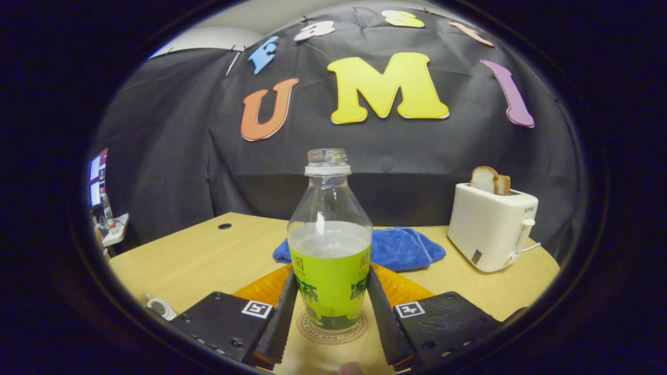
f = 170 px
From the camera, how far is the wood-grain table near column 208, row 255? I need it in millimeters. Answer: around 310 millimeters
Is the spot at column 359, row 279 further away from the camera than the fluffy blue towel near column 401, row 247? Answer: no
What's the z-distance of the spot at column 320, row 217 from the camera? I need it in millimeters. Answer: around 97 millimeters
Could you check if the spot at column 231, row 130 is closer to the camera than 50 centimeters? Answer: no
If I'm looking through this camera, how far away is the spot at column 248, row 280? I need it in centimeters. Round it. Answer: around 25 centimeters
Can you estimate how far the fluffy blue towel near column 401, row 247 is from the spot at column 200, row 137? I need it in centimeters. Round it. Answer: around 113 centimeters
